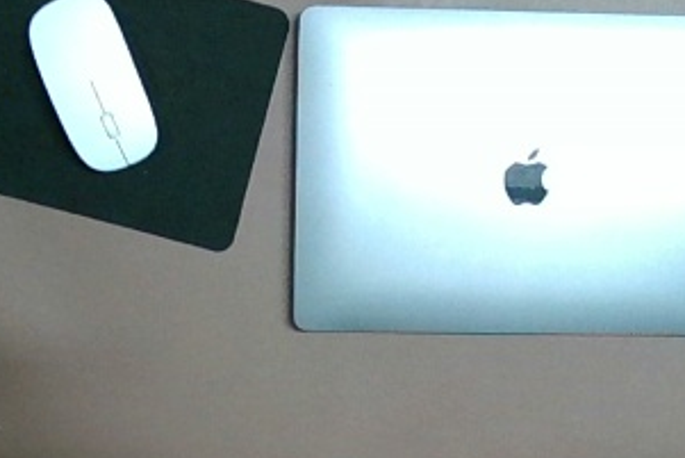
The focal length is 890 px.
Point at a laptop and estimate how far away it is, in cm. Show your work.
Pixel: (515, 174)
Edge pixels: (523, 330), (528, 13)
Size in pixels = sqrt((528 - 523)^2 + (330 - 13)^2) = 317 px
Physical size: about 20.9 cm
Depth = focal length * physical size / size in pixels = 890 * 20.9 / 317 = 58.7 cm
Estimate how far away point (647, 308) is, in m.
0.607
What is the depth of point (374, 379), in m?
0.617
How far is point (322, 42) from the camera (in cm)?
56.9
